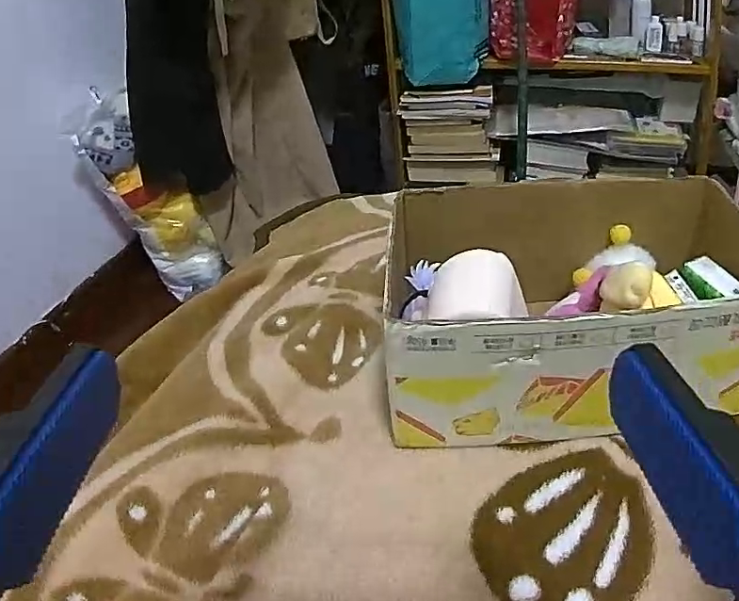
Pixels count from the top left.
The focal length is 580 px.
**Question:** i need the depth for the surface at 558,193
Answer in centimetres. Roughly is fine.
**Answer:** 40 cm

**Question:** Camera distance of the pink cushion @ 473,287 in centimetres? Roughly is fine.
**Answer:** 30 cm

**Question:** Identify the one closer to the camera: the surface at 284,56 or the fleecy tan blanket @ 356,583.
**Answer:** the fleecy tan blanket @ 356,583

**Question:** The surface at 672,451 vs the corrugated cardboard box @ 572,386, which is nearer the lens?
**Answer:** the surface at 672,451

**Question:** Give the depth of the surface at 513,196 relative to the camera. Answer in centimetres. Roughly is fine.
**Answer:** 40 cm

**Question:** Identify the one closer to the camera: the surface at 178,74 or the surface at 721,344.
**Answer:** the surface at 721,344

